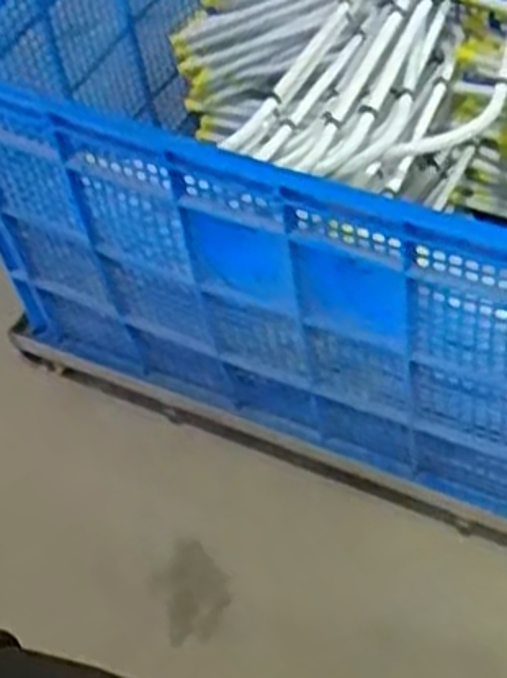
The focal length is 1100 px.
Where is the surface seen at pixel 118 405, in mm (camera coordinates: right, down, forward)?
(-213, 107, 1786)

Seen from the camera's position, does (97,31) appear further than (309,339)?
Yes

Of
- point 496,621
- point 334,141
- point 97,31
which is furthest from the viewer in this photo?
point 97,31

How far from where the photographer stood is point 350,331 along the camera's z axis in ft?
4.46

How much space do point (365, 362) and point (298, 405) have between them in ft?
0.68

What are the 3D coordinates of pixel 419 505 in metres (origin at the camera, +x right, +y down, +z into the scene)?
(0.243, 0.243, 1.590)

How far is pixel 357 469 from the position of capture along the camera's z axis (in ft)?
5.24

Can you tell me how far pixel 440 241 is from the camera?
1.13 metres

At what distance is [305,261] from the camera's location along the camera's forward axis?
128.4 cm

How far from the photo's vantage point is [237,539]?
63.77 inches

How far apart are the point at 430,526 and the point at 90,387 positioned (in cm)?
60.6

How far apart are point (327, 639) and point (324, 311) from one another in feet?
1.67

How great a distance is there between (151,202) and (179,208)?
3.6 centimetres

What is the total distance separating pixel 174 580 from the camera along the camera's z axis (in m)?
1.64

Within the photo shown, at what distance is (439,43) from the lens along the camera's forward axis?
1538mm

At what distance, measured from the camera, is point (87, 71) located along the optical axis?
1734 millimetres

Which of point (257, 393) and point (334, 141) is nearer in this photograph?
point (334, 141)

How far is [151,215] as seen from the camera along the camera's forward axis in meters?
1.36

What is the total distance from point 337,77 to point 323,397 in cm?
43.1

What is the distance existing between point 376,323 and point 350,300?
43mm

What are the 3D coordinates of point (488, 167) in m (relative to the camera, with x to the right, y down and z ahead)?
(0.374, -0.271, 1.742)

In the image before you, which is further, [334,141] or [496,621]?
[496,621]

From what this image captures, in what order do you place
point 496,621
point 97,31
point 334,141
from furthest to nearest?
point 97,31, point 496,621, point 334,141
